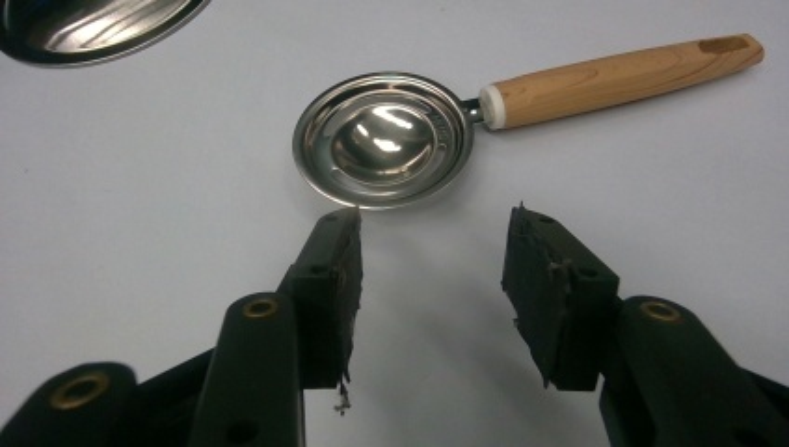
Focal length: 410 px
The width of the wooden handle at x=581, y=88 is 19 mm.
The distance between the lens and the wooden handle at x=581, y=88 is 162 mm.
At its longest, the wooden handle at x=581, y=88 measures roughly 124 mm.
